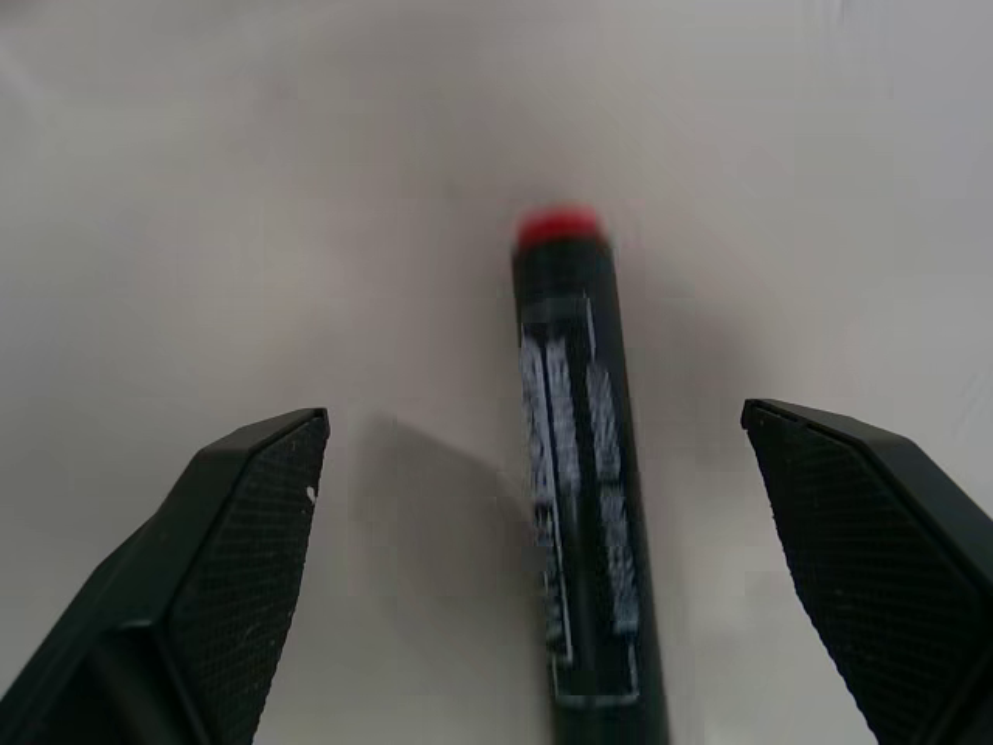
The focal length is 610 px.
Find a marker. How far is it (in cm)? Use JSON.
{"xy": [605, 668], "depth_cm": 9.5}
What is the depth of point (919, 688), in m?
0.062
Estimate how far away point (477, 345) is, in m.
0.119
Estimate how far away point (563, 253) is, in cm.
11.2
